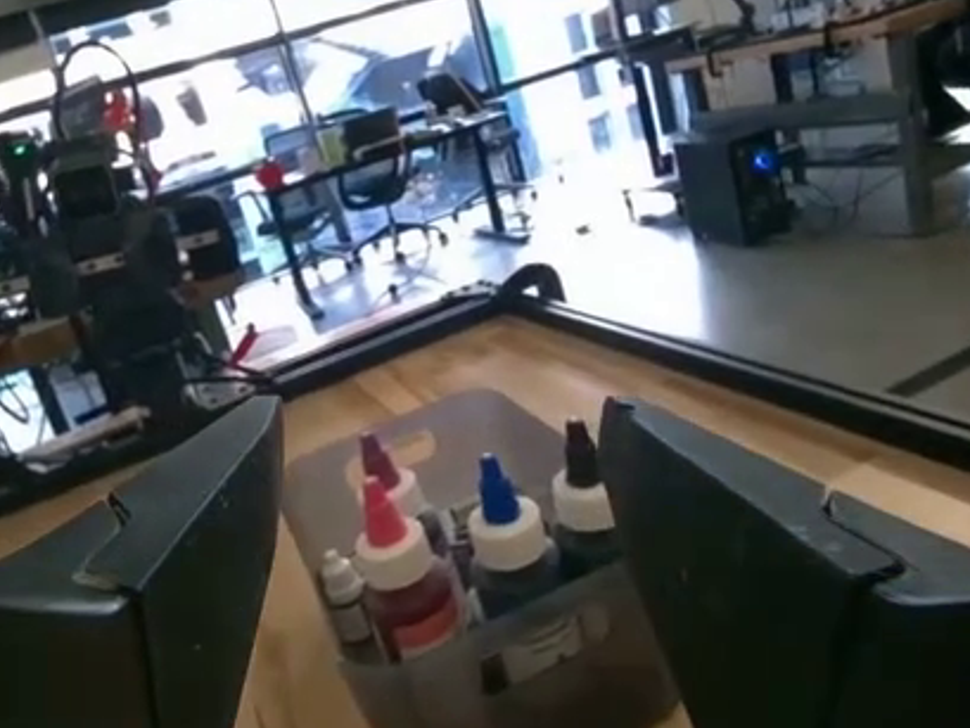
Tell me the horizontal and vertical moves to align the end effector with the bottles at (x=513, y=546). Report lengths in cm.
right 3.5 cm, down 12.3 cm
What is the depth value of the bottles at (x=513, y=546), in cm?
approx. 27.9 cm
